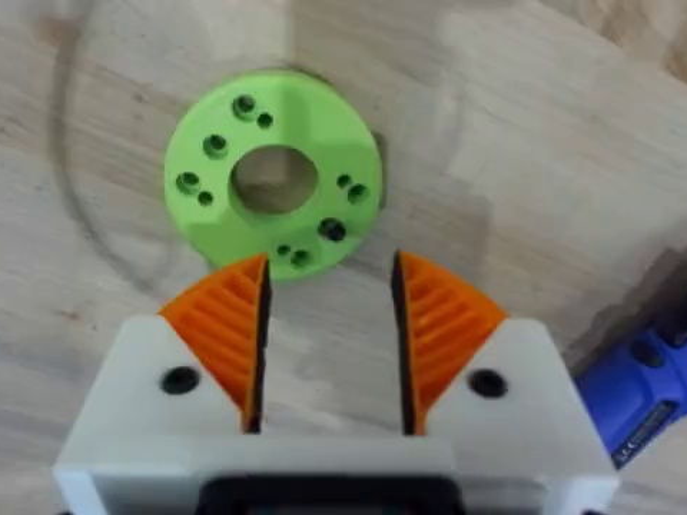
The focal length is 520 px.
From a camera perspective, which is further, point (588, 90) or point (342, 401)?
point (342, 401)

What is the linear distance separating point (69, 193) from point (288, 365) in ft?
0.446

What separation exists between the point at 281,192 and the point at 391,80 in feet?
0.217

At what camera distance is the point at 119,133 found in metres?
0.211

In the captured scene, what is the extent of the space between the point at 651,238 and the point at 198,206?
22.1 cm

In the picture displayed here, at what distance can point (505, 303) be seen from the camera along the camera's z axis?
277mm

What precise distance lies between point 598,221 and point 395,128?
11.4 centimetres

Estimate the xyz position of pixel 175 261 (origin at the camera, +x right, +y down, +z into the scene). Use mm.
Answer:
(-79, 2, 241)

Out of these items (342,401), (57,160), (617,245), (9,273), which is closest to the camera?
(57,160)

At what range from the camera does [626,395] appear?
0.882 ft

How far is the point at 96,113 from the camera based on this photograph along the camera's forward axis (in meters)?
0.206

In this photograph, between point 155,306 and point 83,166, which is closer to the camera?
point 83,166

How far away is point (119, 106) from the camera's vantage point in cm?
20.6

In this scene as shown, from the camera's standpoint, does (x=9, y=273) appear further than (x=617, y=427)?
No

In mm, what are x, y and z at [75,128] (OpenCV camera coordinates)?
(-109, -53, 207)

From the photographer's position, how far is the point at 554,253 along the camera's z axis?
266 mm

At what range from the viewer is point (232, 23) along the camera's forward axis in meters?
0.198

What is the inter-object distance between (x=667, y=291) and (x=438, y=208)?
0.141m

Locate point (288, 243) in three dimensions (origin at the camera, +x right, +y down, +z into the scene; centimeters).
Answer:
(-2.4, -0.6, 22.4)

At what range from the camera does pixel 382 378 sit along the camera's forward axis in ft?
0.952

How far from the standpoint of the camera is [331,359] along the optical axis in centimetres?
28.0

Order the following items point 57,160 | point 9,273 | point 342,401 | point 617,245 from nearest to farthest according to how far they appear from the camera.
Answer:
point 57,160 < point 9,273 < point 617,245 < point 342,401

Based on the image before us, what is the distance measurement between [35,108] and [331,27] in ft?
0.400
